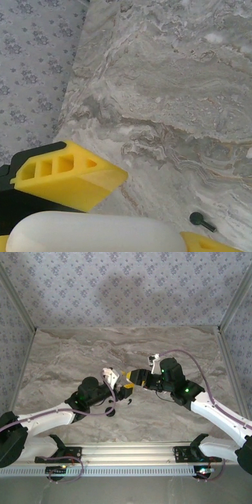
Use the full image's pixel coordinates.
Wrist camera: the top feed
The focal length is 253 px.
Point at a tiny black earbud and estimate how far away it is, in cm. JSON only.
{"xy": [202, 221], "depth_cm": 30.0}
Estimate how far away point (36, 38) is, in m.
0.703
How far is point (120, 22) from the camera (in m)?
0.562
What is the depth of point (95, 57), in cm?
61.7
